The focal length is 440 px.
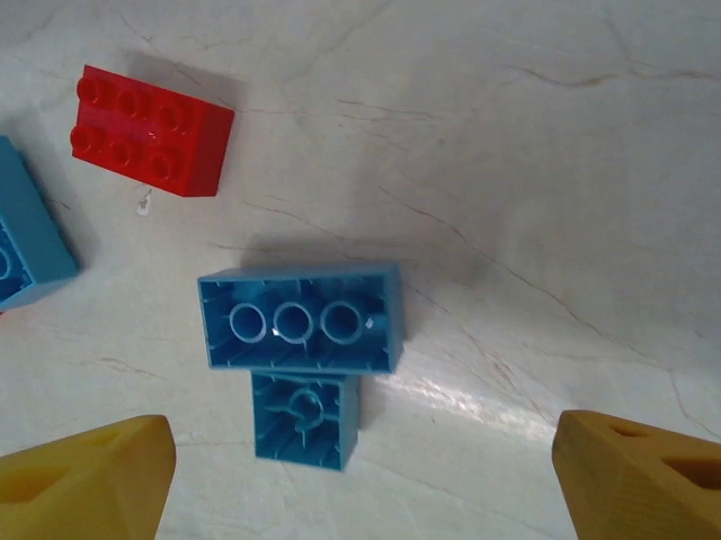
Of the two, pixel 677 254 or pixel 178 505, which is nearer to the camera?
pixel 677 254

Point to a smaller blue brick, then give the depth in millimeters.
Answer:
(304, 419), 153 millimeters

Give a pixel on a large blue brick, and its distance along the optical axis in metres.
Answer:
[301, 320], 0.144 metres

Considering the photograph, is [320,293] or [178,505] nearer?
[320,293]

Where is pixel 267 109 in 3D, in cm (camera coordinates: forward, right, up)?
(15.3, -3.0, 5.6)

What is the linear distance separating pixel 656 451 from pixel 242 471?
6.14 inches

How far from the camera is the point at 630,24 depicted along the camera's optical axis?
0.121 m

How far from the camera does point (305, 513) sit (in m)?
0.177

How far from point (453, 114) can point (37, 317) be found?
197 millimetres

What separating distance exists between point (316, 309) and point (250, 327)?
0.024m

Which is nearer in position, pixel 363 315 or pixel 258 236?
pixel 363 315

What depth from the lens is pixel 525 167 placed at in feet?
0.440

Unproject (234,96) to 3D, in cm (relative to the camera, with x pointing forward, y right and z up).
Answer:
(15.5, -4.2, 6.2)

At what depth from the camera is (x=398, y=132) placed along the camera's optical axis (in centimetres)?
14.2

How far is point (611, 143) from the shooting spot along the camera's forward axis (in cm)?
12.7

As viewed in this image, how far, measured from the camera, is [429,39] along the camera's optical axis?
13.5 cm

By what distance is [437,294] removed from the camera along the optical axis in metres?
0.148

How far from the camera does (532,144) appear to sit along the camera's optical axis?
132 millimetres

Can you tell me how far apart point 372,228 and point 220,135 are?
0.062 metres
